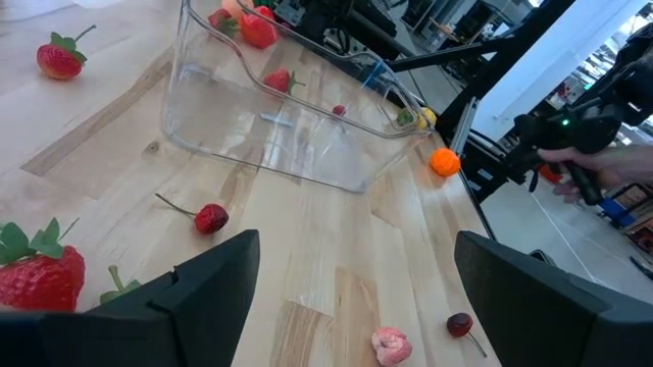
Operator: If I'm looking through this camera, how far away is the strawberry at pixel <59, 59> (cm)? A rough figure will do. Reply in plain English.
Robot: The strawberry at pixel <59, 59> appears at a camera distance of 21cm.
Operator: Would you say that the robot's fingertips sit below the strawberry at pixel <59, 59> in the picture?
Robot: Yes.
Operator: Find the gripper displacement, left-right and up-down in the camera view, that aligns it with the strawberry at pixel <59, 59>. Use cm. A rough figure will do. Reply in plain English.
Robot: Lining the jaws up with the strawberry at pixel <59, 59> requires a translation of 19cm to the left and 6cm up.
